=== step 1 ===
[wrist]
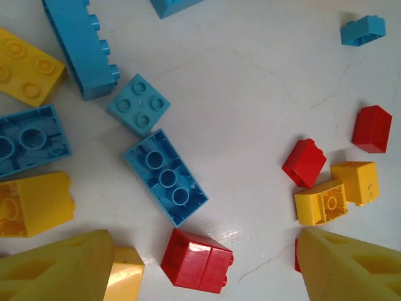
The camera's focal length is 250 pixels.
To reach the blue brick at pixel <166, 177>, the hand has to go left.
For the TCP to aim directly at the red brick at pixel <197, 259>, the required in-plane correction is 4 mm left and 70 mm down.
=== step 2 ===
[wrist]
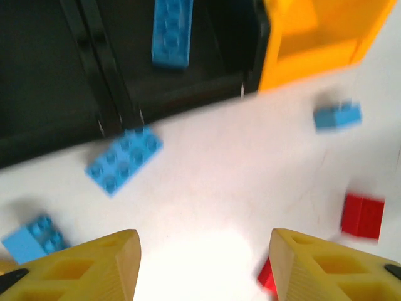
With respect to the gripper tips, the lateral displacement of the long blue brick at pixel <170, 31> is 29 mm left.
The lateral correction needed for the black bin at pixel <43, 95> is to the left.
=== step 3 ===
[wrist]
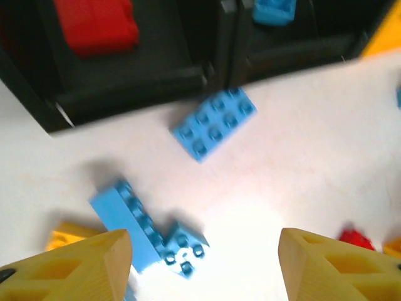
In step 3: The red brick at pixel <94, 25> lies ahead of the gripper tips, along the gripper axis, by 101 mm.
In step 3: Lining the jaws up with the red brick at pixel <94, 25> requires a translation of 69 mm left and 76 mm up.
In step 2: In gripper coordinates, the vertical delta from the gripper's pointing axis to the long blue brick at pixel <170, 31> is 73 mm up.
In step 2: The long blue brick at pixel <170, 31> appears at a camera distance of 211 mm.
